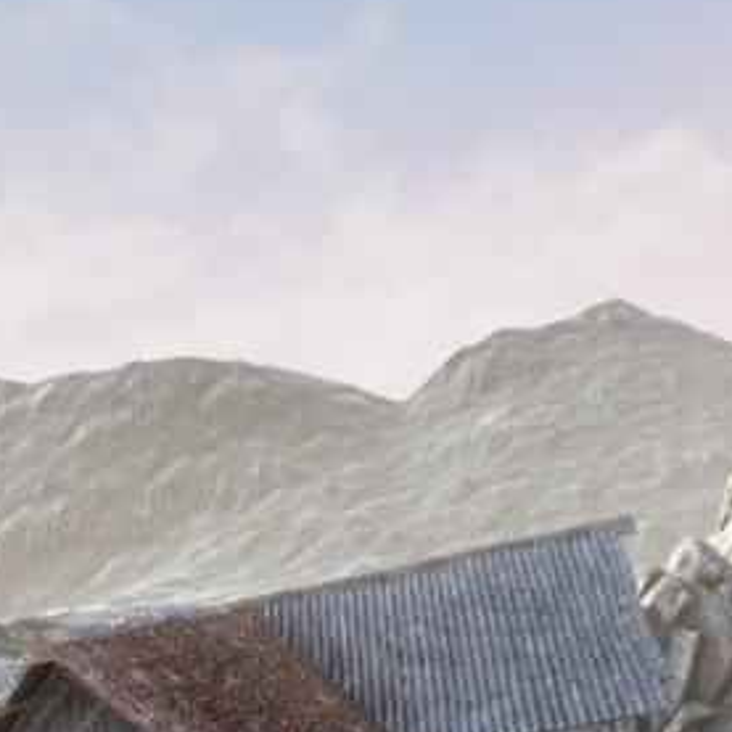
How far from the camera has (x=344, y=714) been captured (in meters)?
13.2

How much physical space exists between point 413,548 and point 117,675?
65920 millimetres

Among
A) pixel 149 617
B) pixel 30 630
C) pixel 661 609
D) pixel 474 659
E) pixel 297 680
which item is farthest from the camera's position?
pixel 30 630

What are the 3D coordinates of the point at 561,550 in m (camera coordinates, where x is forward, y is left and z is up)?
(15.91, -3.80, -3.71)

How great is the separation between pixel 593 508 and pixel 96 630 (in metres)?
69.3

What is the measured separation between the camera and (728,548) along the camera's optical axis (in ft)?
78.5

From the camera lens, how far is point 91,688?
9.73 meters

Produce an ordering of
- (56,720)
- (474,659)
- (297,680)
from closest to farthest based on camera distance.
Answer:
(56,720)
(297,680)
(474,659)

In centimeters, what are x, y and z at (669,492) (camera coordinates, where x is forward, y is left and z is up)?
(7502, -2783, -1221)

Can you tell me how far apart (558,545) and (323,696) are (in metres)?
5.43

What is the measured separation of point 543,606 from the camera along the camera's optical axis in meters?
15.0

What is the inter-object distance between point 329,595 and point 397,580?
4.62 feet

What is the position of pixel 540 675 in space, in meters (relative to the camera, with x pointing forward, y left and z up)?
(13.93, -3.00, -5.40)

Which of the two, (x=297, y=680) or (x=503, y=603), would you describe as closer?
(x=297, y=680)

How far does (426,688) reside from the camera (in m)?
14.3

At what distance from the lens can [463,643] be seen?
585 inches

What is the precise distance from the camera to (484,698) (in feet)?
45.4

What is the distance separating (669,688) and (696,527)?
1784 inches

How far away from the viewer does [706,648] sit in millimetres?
22329

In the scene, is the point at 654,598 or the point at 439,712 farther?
the point at 654,598

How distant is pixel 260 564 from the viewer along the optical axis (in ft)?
257

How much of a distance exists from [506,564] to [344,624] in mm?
3303
